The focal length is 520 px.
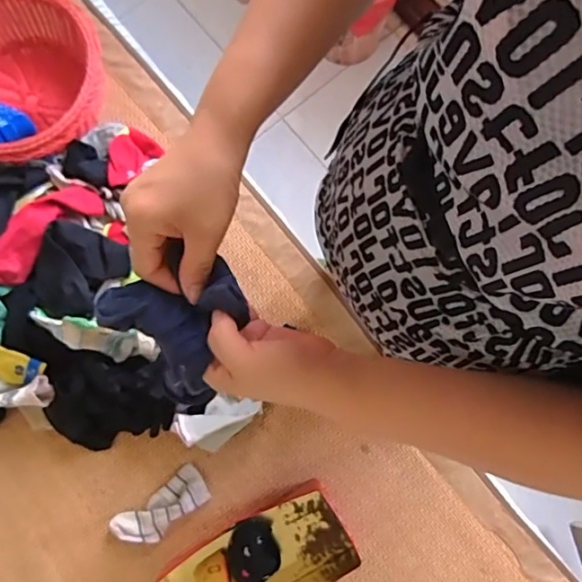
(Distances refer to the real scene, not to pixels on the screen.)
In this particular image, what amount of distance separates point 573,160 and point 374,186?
0.191 meters

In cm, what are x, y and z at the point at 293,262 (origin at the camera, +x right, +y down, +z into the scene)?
(0.4, -4.3, 87.1)

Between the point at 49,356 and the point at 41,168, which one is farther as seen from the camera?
the point at 41,168

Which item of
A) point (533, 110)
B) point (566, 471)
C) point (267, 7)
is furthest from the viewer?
point (267, 7)

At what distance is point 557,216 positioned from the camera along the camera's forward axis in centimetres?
22.0

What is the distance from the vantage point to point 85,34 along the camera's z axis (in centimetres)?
83.6

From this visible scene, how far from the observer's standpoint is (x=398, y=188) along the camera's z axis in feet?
1.201

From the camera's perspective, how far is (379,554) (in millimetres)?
781

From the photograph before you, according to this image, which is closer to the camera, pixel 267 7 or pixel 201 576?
pixel 267 7

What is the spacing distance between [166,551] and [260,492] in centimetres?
17.2

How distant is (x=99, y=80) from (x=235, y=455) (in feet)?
2.050

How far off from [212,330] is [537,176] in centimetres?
22.0

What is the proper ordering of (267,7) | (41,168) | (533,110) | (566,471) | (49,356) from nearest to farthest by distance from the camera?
(533,110), (566,471), (267,7), (49,356), (41,168)

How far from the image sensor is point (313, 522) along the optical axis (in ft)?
2.582

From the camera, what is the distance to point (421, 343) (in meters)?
0.417

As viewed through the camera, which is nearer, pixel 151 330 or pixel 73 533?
pixel 151 330

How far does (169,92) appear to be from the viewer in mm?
911

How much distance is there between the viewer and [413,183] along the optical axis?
1.158 ft

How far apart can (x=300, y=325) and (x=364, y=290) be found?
409mm

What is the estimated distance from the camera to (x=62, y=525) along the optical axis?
77.9 centimetres

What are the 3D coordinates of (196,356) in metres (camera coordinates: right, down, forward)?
(-0.068, 0.048, 0.366)

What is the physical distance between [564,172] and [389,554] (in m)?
0.732

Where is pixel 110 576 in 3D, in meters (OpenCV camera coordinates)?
(-0.281, 0.447, 0.768)
